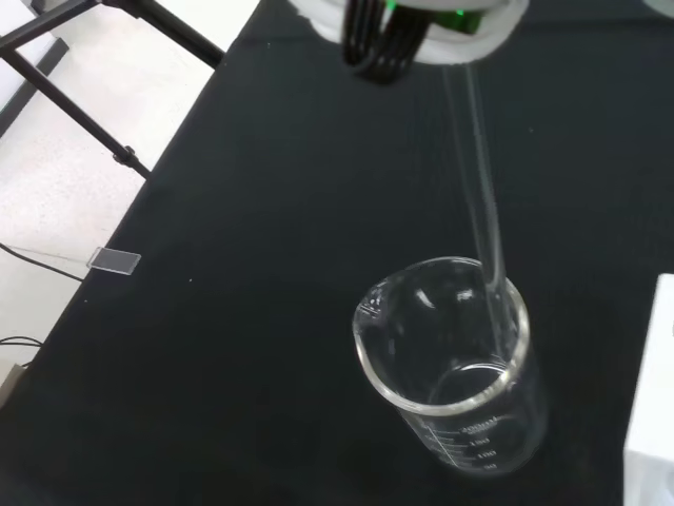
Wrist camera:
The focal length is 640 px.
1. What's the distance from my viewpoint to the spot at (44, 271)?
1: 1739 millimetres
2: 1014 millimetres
1
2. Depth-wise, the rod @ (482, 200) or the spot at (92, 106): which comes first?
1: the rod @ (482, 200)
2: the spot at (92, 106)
1
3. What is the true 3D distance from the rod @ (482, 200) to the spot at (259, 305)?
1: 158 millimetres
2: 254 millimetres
1
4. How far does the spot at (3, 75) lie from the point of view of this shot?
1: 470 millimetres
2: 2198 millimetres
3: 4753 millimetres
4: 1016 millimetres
2
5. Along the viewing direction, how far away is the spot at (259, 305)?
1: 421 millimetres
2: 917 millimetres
1
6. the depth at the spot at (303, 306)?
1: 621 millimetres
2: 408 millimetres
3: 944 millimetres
2
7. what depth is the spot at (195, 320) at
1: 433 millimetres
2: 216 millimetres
1
